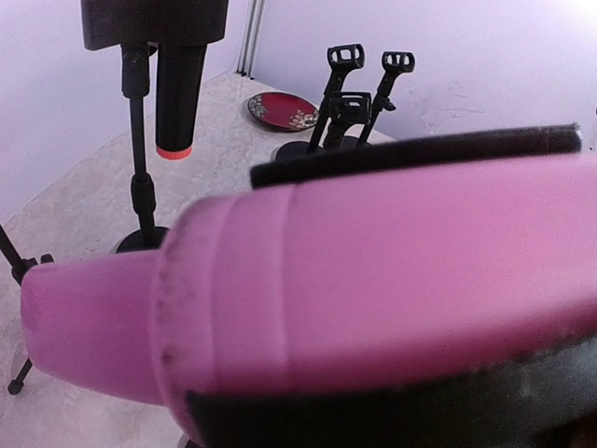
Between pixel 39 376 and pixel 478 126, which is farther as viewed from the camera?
pixel 478 126

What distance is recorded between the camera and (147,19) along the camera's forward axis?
0.541ft

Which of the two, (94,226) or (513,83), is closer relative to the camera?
(94,226)

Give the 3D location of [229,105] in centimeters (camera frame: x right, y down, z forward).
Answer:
(-15.6, -26.3, 68.4)

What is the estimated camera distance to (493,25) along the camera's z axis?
0.54 m

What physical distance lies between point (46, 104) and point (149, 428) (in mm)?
442

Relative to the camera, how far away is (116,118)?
20.14 inches

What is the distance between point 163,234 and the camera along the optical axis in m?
0.41

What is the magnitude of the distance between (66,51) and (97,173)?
8.11 inches

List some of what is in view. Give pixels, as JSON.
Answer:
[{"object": "pink microphone", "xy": [373, 280]}]

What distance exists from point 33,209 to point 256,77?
69.7cm

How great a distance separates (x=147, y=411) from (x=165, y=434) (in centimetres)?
3.1

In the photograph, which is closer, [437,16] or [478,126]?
[437,16]

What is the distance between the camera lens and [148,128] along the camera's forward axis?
570 mm

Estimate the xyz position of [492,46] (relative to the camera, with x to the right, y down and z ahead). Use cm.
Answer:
(42.8, -39.5, 56.9)

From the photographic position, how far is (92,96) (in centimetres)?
43.4

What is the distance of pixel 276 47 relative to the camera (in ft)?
2.62

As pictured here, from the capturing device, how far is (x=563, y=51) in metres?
0.49
